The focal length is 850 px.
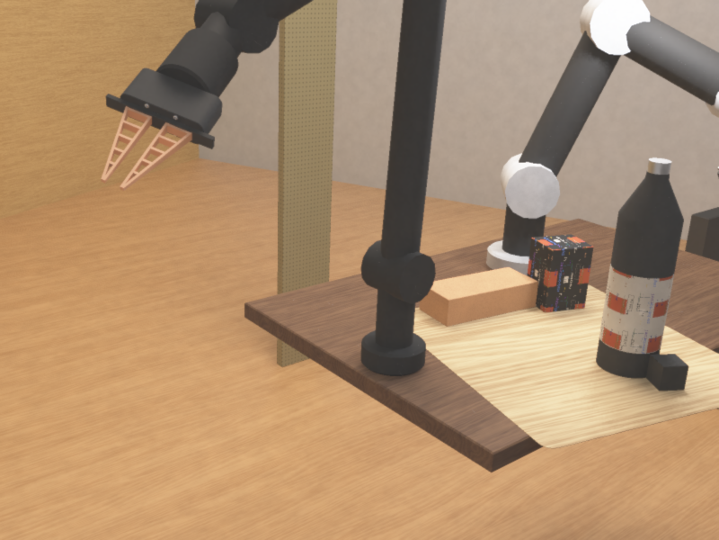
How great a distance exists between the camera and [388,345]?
3.952 feet

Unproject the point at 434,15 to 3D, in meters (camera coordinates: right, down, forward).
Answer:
(0.094, -0.318, 1.060)

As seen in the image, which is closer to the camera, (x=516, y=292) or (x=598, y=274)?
(x=516, y=292)

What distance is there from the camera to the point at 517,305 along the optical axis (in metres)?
1.437

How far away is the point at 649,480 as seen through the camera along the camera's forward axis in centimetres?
241.8

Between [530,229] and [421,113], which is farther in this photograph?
[530,229]

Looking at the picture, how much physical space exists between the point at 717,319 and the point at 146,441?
1.686 meters

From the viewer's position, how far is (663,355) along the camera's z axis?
121.2cm

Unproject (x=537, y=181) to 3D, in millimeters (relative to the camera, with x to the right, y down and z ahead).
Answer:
(322, -161, 1535)

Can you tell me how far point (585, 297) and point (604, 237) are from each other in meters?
0.439

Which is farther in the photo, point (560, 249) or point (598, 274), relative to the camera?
point (598, 274)

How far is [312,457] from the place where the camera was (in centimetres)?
245.6

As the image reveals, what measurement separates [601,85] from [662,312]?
487 millimetres

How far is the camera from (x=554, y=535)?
217.0 cm

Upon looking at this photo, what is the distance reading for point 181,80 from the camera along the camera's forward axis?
0.937m

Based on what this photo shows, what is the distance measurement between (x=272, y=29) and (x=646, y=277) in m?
0.604

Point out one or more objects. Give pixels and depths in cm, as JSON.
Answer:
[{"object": "box", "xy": [479, 296], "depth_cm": 138.4}, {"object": "block", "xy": [667, 372], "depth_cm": 118.1}, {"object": "bottle", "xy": [641, 274], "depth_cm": 117.1}]

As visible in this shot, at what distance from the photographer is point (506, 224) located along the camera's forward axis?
1.611 m
